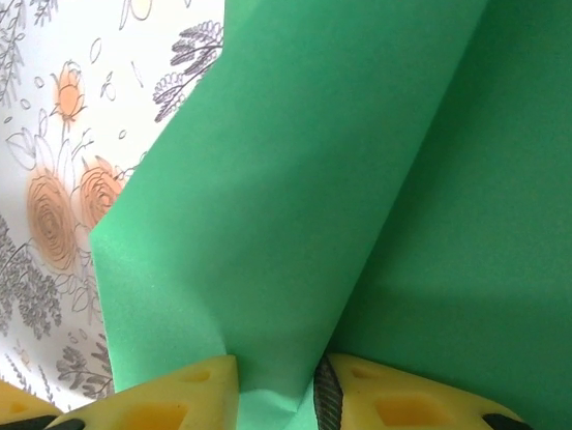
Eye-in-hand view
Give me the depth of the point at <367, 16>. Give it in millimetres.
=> roughly 62 mm
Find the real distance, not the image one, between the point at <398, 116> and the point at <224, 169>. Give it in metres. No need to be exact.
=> roughly 0.03 m
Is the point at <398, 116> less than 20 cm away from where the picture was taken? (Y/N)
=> Y
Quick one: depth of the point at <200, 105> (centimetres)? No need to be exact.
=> roughly 7 cm
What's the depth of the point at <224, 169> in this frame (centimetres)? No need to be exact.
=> roughly 7 cm
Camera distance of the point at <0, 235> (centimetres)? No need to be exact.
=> roughly 19 cm
